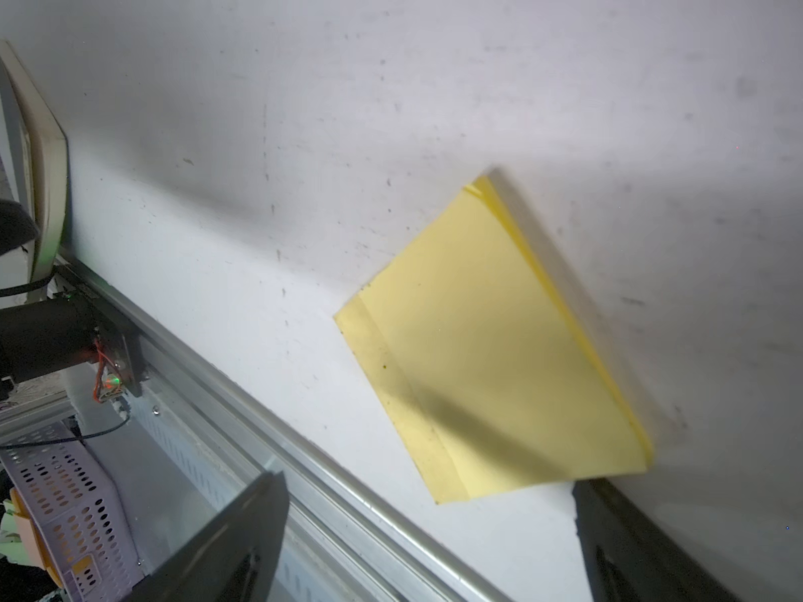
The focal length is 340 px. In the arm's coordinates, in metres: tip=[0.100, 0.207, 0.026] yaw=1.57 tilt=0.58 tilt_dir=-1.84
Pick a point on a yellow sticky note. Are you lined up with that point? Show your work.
Yellow sticky note: at (505, 406)
Going straight down, the gripper lands at: (460, 442)
Gap right in the picture ≈ 0.014 m
Gap up in the picture ≈ 0.018 m
Picture right, in the arm's axes = (cos(yaw), sin(yaw)) = (cos(1.57), sin(1.57)) = (0.001, 1.000)
Picture up, in the arm's axes = (-sin(yaw), cos(yaw)) = (-1.000, 0.001)
Move = gap right × picture right + gap up × picture up = 0.014 × (0.001, 1.000) + 0.018 × (-1.000, 0.001) = (-0.018, 0.014) m
Target = tip + move = (0.100, 0.207) + (-0.018, 0.014) = (0.082, 0.221) m
Length of the move = √((-0.018)² + 0.014²) = 0.023 m
Lined up (within 0.02 m)? 0.023 ≥ 0.02, so no
